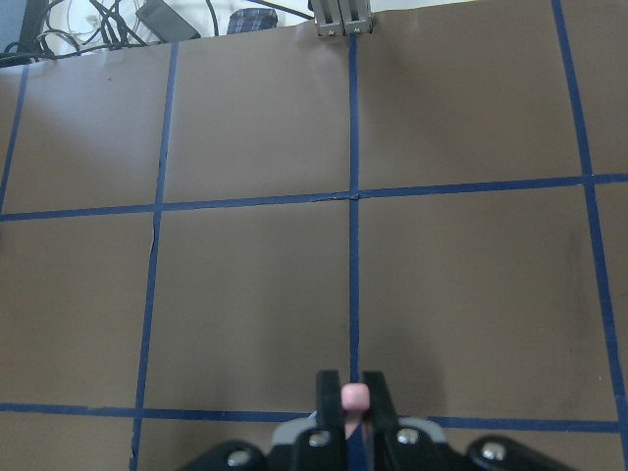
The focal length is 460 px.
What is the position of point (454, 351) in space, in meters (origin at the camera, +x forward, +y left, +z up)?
(0.452, -0.137, -0.115)

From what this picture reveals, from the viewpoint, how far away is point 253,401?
48.0 centimetres

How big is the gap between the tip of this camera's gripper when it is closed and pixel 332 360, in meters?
0.32

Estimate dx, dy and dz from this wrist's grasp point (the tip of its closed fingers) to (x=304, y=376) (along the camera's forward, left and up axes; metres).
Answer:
(0.316, 0.024, -0.089)

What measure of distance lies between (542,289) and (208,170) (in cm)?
39.5

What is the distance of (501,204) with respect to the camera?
47.8 centimetres

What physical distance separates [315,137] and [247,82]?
123 mm

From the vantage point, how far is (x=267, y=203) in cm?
53.6

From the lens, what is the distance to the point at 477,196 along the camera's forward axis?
0.48 meters

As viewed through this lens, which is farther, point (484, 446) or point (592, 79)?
point (592, 79)

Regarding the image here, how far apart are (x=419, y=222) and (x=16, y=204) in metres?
0.53

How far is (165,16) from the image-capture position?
703mm

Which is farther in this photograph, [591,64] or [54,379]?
[54,379]

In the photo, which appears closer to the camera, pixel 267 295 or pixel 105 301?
pixel 267 295

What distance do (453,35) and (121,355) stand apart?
0.54 m

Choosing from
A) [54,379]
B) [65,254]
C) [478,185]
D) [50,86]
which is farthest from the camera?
[50,86]

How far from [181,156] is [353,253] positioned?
254 millimetres

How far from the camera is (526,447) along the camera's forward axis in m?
0.11

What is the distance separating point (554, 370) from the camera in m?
0.43

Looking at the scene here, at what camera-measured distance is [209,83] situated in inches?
23.37

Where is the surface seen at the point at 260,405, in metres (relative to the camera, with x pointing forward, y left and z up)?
(0.478, 0.058, -0.178)

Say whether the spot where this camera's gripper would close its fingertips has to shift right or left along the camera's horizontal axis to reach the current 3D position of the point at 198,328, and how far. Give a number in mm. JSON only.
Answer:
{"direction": "left", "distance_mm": 144}

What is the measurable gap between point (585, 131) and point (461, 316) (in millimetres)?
236

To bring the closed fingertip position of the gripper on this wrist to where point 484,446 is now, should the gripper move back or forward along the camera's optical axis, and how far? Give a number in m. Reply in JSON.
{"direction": "back", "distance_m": 0.054}

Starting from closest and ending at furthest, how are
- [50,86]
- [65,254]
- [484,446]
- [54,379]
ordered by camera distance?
[484,446] → [54,379] → [65,254] → [50,86]

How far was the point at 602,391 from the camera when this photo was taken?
1.367ft

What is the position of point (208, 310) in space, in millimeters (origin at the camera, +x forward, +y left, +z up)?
(516, 121, -85)
